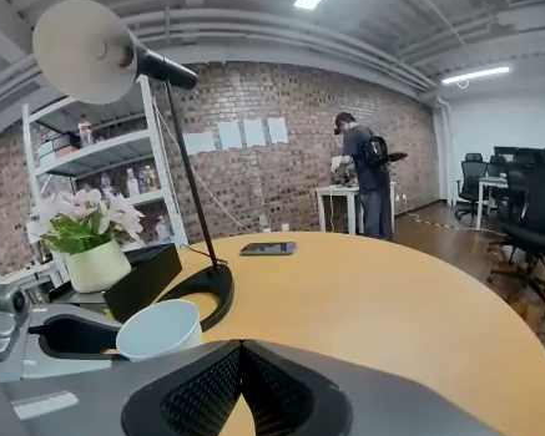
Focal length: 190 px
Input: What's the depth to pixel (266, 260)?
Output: About 0.439 meters
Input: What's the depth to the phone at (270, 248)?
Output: About 0.493 meters
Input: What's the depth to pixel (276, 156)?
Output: About 2.042 meters
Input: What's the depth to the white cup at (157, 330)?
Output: About 0.136 meters
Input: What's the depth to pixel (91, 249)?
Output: About 0.228 meters
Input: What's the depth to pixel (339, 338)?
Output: About 0.190 meters
